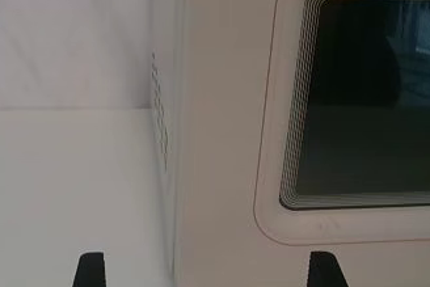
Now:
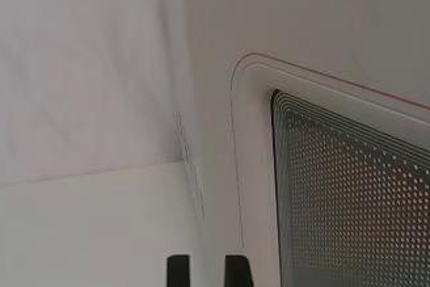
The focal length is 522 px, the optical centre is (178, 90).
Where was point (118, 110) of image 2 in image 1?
[90, 47]
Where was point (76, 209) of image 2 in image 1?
[33, 141]
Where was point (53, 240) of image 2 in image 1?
[3, 168]
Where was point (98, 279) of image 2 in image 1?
[47, 212]
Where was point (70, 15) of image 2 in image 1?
out of view
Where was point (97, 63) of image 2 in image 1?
out of view
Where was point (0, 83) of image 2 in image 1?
out of view
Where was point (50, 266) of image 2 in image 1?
out of view
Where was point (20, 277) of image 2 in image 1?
out of view
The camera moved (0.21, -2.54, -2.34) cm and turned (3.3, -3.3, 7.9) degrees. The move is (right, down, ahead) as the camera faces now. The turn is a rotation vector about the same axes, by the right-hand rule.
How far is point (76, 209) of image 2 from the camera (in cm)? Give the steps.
Match in image 1: (33, 141)
Lens distortion: small
Without the rotation = (33, 141) rotated by (-3.3, 3.3, -7.9) degrees = (74, 188)
Shift in y = 188 - 209 = -21 px
Pixels from centre = 188 - 90 = 98 px
Depth = (focal length * move down - pixels from centre * move ahead) / shift = (522 * (-2.54) - 98 * (-2.34)) / (-21) = (-1325.88 - (-229.32)) / (-21) = -1096.56 / (-21) = 52.2 cm
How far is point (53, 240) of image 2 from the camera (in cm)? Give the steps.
Match in image 1: (3, 168)
Lens distortion: small
Without the rotation = (3, 168) rotated by (-3.3, 3.3, -7.9) degrees = (48, 219)
Shift in y = 219 - 240 = -21 px
Pixels from centre = 219 - 90 = 129 px
Depth = (focal length * move down - pixels from centre * move ahead) / shift = (522 * (-2.54) - 129 * (-2.34)) / (-21) = (-1325.88 - (-301.86)) / (-21) = -1024.02 / (-21) = 48.8 cm
